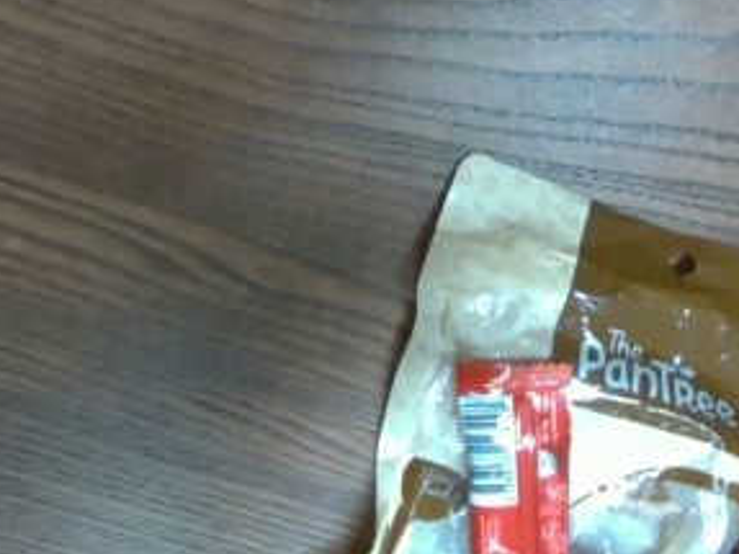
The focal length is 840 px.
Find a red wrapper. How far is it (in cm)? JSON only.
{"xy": [511, 392], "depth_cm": 24.4}
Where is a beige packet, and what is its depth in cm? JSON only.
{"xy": [717, 349], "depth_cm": 25.8}
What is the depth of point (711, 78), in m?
0.27
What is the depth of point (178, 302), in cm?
26.6
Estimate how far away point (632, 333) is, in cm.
25.4
